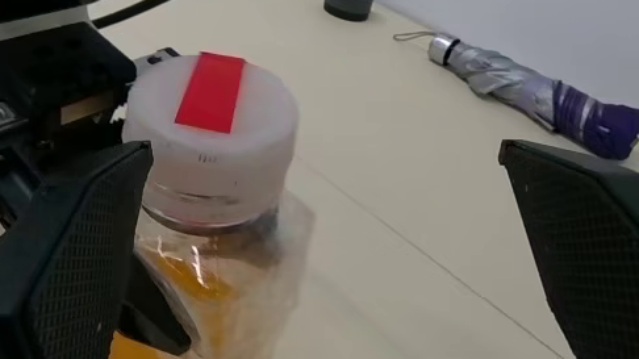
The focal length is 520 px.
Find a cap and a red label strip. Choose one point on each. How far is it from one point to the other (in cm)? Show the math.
Cap: at (212, 180), depth: about 11.7 cm
Red label strip: at (209, 100), depth: about 12.4 cm
Gap in the image plane: about 1.8 cm
Depth gap = 12.4 - 11.7 = 0.7 cm
Total distance = sqrt(gap in the image plane^2 + depth gap^2) = sqrt(1.8^2 + 0.7^2) = 1.9 cm
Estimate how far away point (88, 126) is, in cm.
17.2
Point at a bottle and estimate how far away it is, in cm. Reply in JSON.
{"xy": [221, 236], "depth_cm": 12.8}
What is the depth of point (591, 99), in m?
0.536
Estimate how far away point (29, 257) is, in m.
0.062
